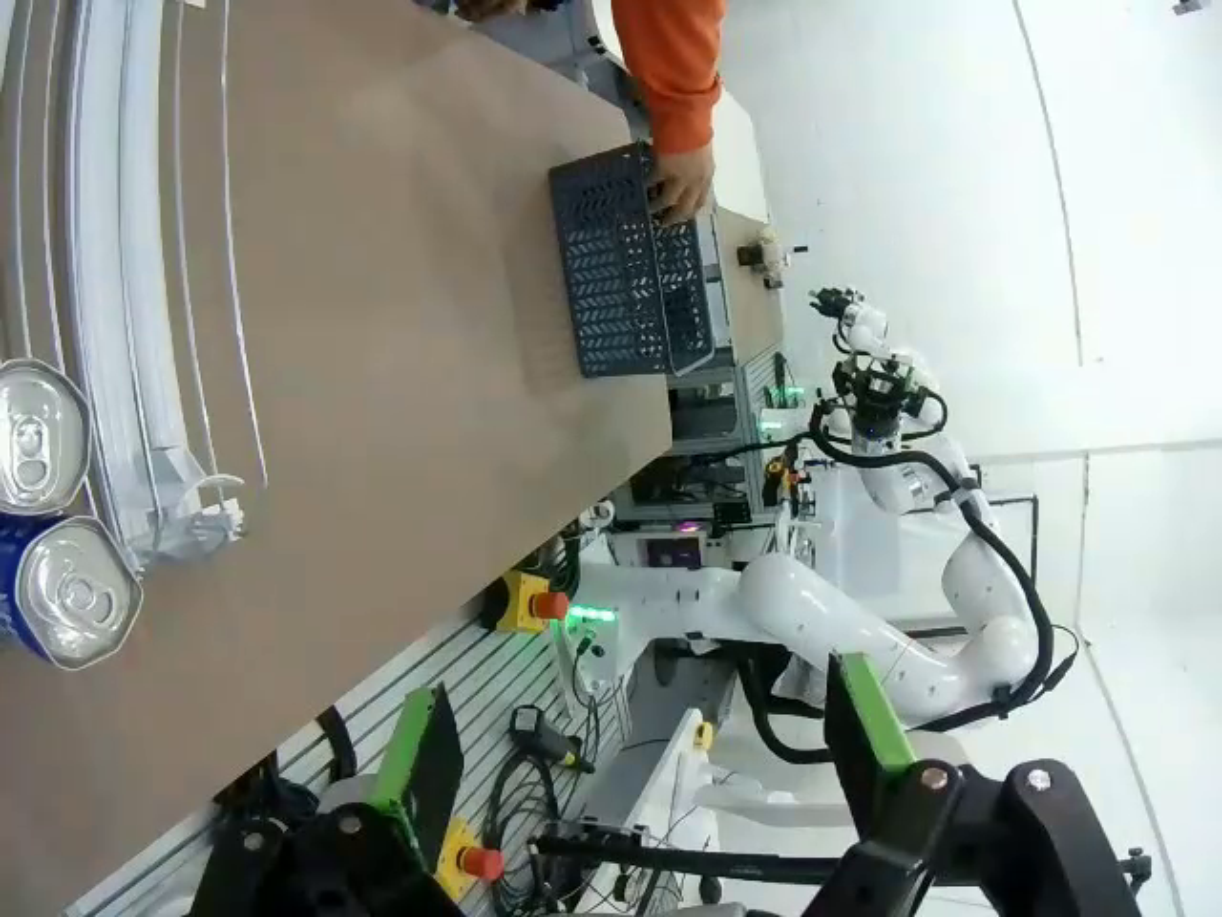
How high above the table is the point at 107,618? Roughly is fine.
It's 6 inches up.
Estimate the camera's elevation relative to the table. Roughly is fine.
It's 15 inches up.
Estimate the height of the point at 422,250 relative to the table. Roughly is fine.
It's 0 inches up.
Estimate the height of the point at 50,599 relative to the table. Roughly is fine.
Its height is 6 inches.
